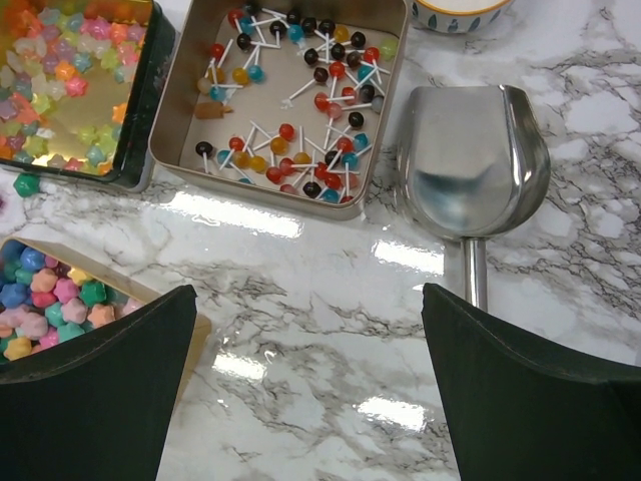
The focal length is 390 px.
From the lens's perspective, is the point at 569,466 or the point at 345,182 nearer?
the point at 569,466

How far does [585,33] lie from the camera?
34.8 cm

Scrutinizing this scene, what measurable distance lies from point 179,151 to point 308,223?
0.141 m

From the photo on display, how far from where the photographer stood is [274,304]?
0.355 m

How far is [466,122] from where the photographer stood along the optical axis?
0.350 meters

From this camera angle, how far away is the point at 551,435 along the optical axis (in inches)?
2.62

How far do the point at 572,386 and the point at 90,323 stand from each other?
0.401 meters

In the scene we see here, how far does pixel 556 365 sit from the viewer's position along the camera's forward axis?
0.073 metres

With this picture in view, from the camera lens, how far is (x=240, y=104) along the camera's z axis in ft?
1.231

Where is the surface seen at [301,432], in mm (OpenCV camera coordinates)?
(-19, 165, 341)

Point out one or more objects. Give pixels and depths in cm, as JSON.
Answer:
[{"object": "metal scoop", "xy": [471, 161], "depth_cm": 33.9}]

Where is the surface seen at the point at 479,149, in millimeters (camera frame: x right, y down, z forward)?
(136, -81, 342)

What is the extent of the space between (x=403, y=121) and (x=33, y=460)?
13.67 inches

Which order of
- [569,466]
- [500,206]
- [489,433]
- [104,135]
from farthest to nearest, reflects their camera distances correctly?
[104,135] → [500,206] → [489,433] → [569,466]

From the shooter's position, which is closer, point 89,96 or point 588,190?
point 588,190

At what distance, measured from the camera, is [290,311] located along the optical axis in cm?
35.3

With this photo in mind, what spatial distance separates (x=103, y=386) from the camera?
0.282 feet

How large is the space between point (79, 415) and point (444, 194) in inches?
11.94
